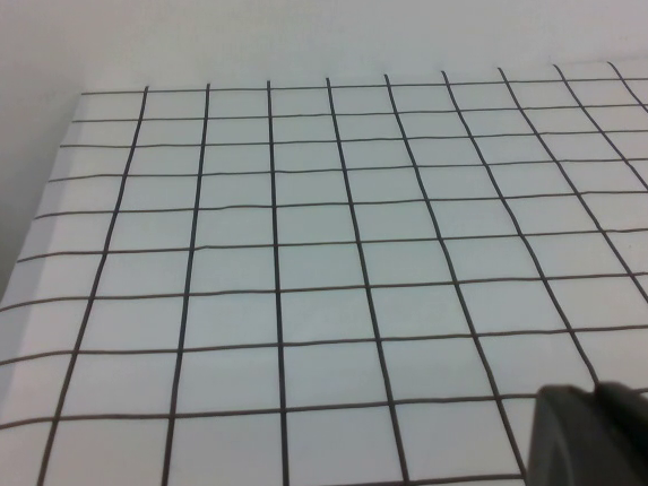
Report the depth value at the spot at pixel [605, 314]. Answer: 387 mm
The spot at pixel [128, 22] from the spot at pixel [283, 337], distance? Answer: 325 mm
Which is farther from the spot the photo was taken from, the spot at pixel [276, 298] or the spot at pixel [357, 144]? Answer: the spot at pixel [357, 144]
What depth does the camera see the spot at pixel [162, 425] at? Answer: 320 mm
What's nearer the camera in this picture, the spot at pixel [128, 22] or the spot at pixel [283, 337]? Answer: the spot at pixel [283, 337]
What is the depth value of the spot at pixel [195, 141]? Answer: 529 mm
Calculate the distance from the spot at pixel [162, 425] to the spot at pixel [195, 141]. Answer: 266 mm
